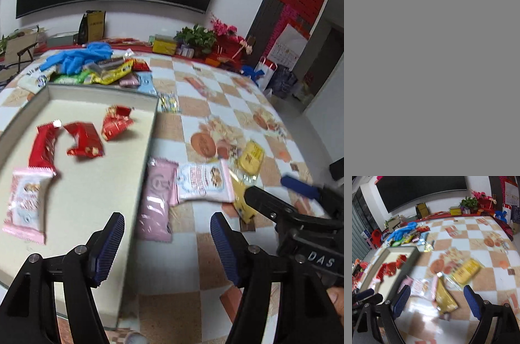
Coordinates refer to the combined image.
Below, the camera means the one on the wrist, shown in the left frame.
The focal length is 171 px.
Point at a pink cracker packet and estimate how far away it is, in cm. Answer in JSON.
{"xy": [25, 205], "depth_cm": 12.5}
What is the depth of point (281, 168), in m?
0.277
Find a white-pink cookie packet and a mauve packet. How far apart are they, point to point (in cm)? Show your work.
White-pink cookie packet: pixel (203, 180), depth ≈ 19.2 cm
Mauve packet: pixel (157, 199), depth ≈ 17.4 cm
Offset in the image plane ≈ 5.5 cm
Depth offset = 19.2 − 17.4 = 1.8 cm
Straight-line distance = √(offset in the image plane² + depth offset²) = √(5.5² + 1.8²) = 5.8 cm
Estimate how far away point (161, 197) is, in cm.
17.6
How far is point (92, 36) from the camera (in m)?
0.958
